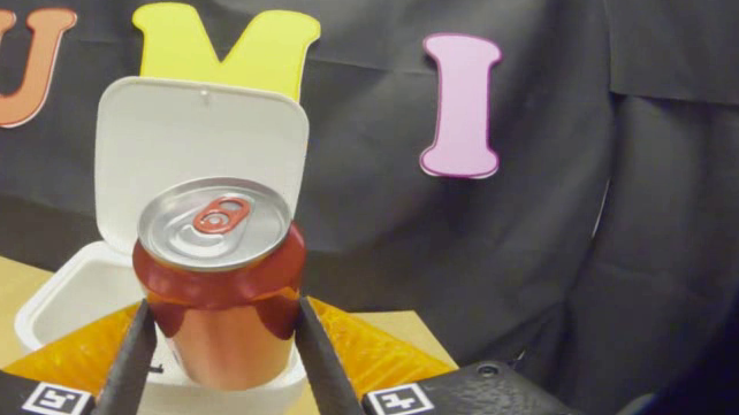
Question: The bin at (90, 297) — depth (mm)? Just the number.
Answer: 254

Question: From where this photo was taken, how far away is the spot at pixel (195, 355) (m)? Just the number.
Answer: 0.119

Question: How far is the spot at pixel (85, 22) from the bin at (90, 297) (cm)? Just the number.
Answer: 61.3

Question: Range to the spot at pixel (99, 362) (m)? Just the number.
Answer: 0.077

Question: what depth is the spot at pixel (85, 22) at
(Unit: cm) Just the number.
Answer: 46.0

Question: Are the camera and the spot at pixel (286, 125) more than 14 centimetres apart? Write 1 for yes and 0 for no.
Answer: 1

